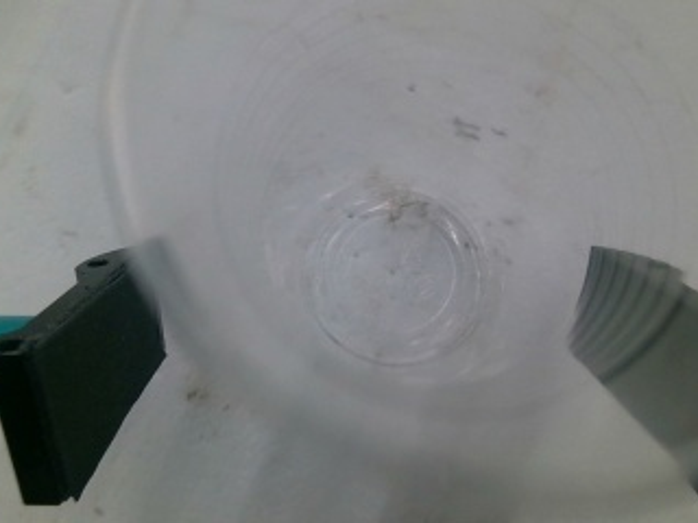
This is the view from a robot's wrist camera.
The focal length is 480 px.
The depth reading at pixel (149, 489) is 118 mm.
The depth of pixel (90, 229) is 134 mm.
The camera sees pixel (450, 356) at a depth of 127 mm.
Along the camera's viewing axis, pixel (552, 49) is 149 mm out.
